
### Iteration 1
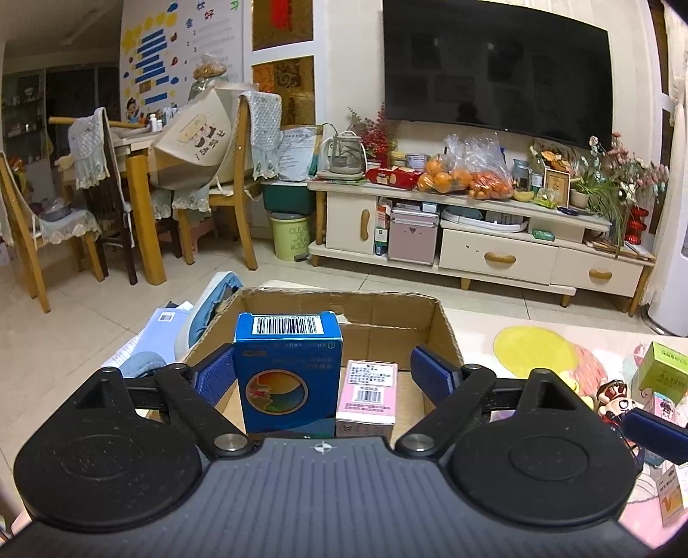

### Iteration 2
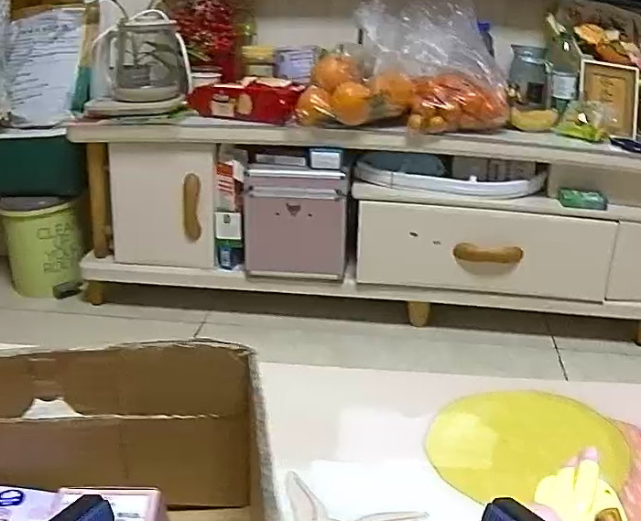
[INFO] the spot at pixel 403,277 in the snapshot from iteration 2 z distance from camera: 1.40m.

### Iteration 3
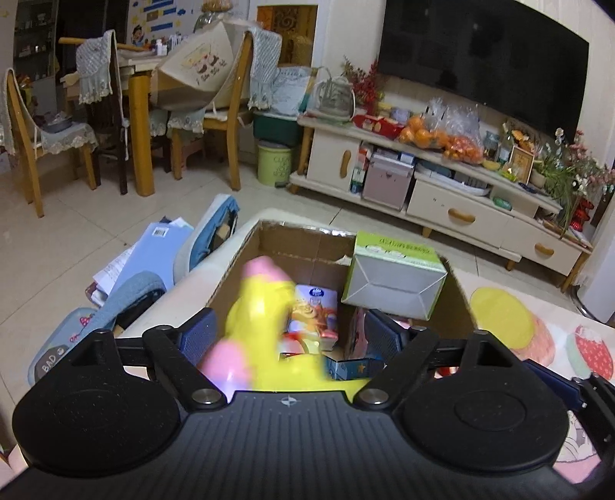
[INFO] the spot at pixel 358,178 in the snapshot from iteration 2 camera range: 1.39m.
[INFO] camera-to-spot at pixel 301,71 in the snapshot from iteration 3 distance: 1.37m.
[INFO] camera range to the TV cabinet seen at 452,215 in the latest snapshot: 1.20m.
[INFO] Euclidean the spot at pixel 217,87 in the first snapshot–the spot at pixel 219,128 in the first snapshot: 0.19m.
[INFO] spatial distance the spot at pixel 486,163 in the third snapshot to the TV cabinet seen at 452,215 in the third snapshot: 0.31m.
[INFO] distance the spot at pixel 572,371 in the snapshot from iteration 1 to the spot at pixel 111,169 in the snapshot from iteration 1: 1.70m.
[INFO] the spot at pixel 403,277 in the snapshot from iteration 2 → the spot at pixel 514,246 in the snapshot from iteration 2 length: 0.23m.
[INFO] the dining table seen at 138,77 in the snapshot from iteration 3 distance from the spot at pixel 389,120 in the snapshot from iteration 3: 1.13m.
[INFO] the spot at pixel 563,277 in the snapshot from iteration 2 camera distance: 1.37m.
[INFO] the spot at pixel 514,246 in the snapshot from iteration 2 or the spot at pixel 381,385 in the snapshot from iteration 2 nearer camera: The spot at pixel 381,385 in the snapshot from iteration 2.
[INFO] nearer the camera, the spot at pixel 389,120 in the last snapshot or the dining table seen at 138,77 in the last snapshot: The dining table seen at 138,77 in the last snapshot.
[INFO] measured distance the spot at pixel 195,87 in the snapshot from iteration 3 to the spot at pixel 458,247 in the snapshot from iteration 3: 1.44m.
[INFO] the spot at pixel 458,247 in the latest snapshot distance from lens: 1.30m.
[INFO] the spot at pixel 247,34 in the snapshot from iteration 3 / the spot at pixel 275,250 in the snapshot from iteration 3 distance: 1.19m.
